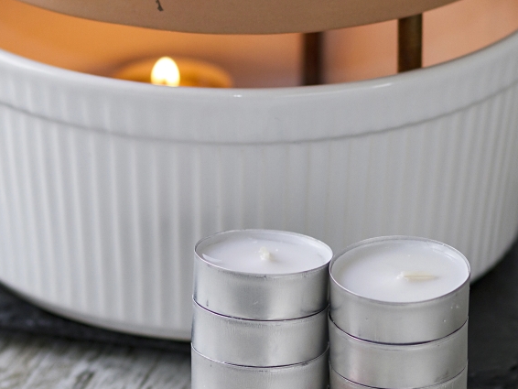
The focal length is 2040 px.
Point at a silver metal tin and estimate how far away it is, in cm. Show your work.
Pixel: (395, 312)
Opposite edges: (330, 297), (467, 317)
Apparent span = √((467 - 330)² + (317 - 297)²) = 138 px
True span ≈ 3.7 cm
Depth = focal length · true span / apparent span = 2040 · 3.7 / 138 = 54.7 cm
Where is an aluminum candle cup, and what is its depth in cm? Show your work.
Pixel: (399, 290)
Opposite edges: (329, 292), (468, 288)
Apparent span = √((468 - 329)² + (292 - 288)²) = 139 px
True span ≈ 3.8 cm
Depth = focal length · true span / apparent span = 2040 · 3.8 / 139 = 55.8 cm
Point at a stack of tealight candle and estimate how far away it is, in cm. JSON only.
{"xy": [398, 377], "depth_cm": 55.4}
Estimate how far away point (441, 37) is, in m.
0.697
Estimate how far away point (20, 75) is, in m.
0.614
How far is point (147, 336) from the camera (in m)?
0.662
